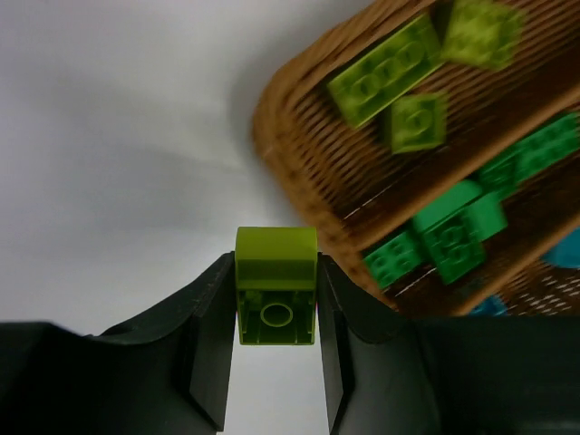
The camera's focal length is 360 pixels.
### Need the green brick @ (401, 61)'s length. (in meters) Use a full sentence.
At its longest, the green brick @ (401, 61) measures roughly 0.075 m.

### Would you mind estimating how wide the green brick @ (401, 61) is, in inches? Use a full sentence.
The real width of the green brick @ (401, 61) is roughly 1.2 in.

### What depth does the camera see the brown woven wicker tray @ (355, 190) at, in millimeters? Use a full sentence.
The range from the camera to the brown woven wicker tray @ (355, 190) is 247 mm.

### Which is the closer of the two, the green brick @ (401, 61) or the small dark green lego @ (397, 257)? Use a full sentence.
Out of the green brick @ (401, 61) and the small dark green lego @ (397, 257), closest to the camera is the green brick.

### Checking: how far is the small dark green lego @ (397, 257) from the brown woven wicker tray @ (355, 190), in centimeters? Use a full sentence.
The segment joining the small dark green lego @ (397, 257) and the brown woven wicker tray @ (355, 190) has a length of 5.9 cm.

